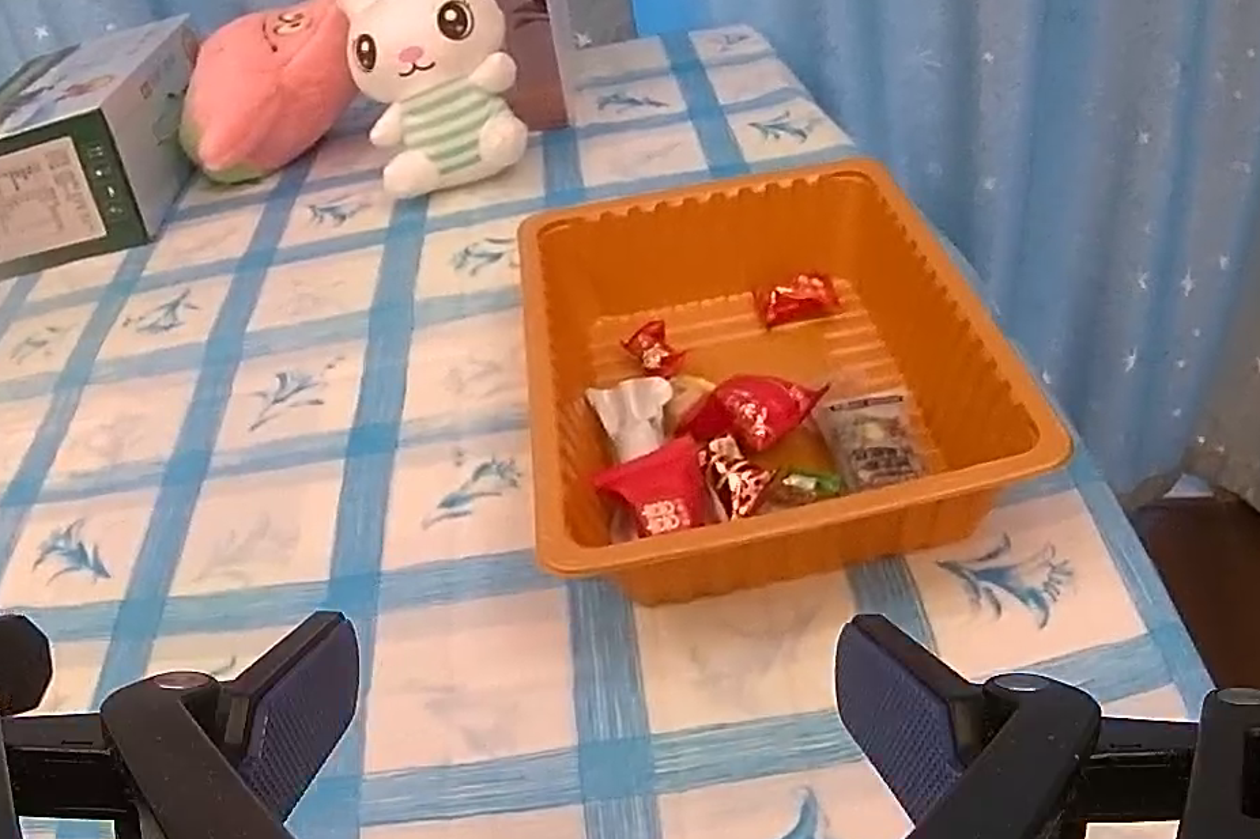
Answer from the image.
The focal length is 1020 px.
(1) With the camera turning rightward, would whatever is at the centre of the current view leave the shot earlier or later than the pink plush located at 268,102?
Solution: later
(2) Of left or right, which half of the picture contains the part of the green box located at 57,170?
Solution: left
